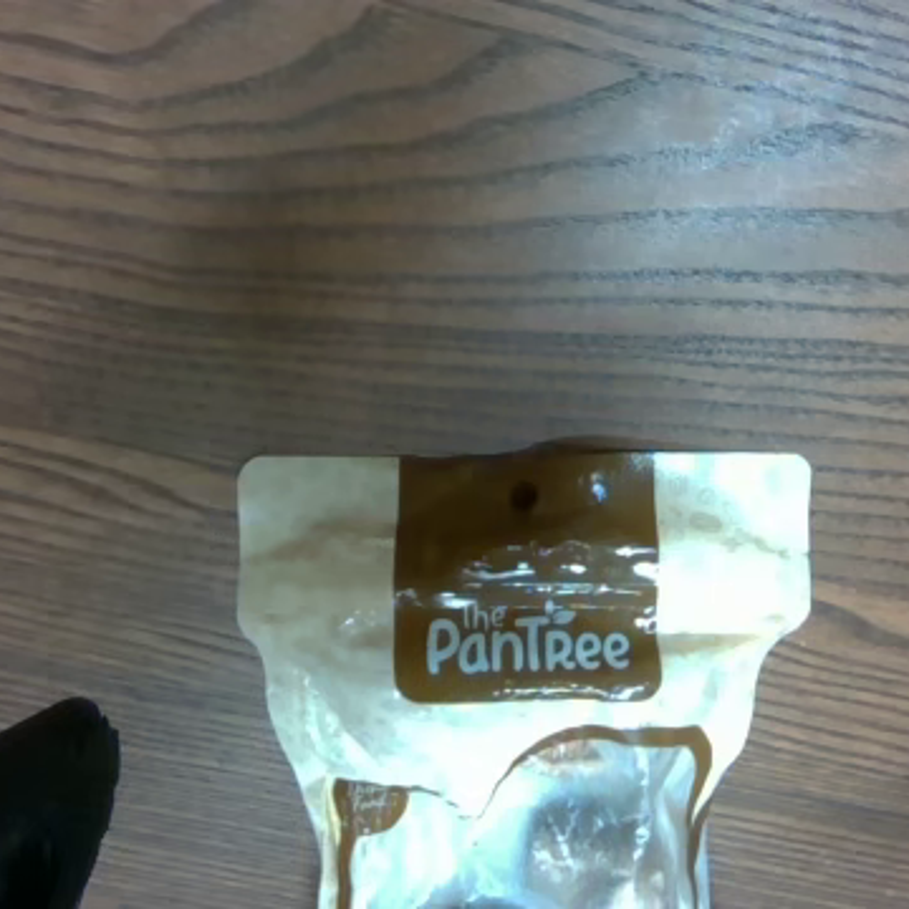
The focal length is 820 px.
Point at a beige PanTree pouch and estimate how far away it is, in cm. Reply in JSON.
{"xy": [518, 609], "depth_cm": 21.5}
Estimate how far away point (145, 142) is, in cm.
20.1
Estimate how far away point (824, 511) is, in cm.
23.1
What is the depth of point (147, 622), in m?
0.240
